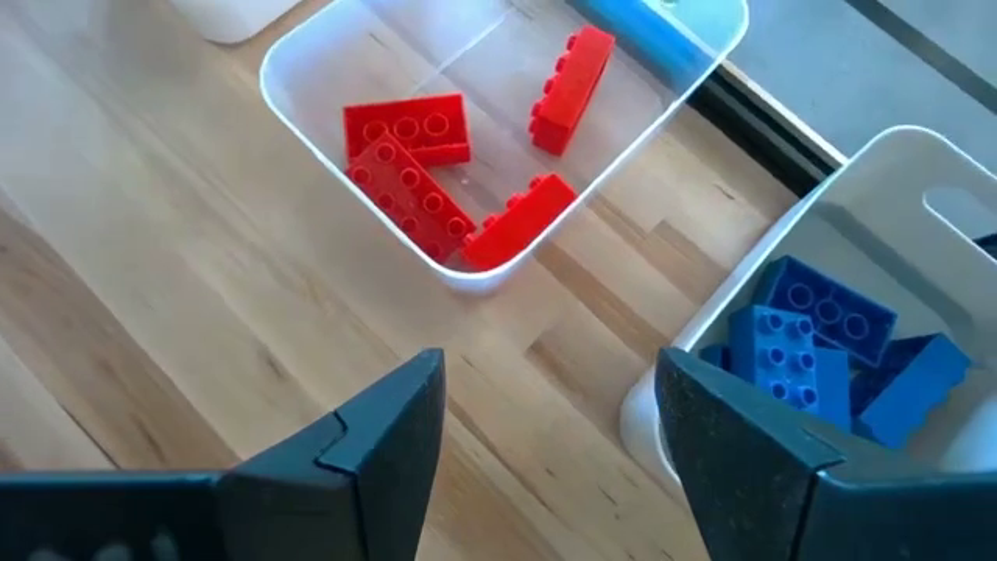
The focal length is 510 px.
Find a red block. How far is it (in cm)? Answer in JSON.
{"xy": [569, 88], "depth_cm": 27.2}
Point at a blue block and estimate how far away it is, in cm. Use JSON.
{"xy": [852, 321], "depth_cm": 26.1}
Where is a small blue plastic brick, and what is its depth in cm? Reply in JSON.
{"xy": [773, 360], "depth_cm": 23.0}
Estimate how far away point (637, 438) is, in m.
0.243
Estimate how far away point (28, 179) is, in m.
0.274
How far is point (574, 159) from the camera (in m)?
0.299
